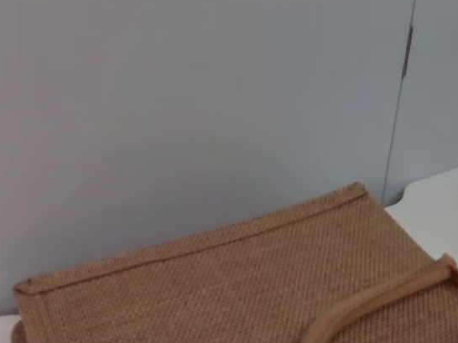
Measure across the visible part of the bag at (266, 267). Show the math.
Real size ≈ 23.2 cm
Opposite edges: (75, 267), (456, 267)
Size in the image = 456 − 75 = 381 px
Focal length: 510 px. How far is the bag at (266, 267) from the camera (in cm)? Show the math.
Depth = focal length × real size / size in the image = 510 × 23.2 / 381 = 31.1 cm
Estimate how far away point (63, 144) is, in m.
0.32
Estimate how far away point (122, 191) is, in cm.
35.1
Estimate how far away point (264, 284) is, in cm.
31.1
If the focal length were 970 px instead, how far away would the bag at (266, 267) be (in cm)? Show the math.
Depth = focal length × real size / size in the image = 970 × 23.2 / 381 = 59.1 cm
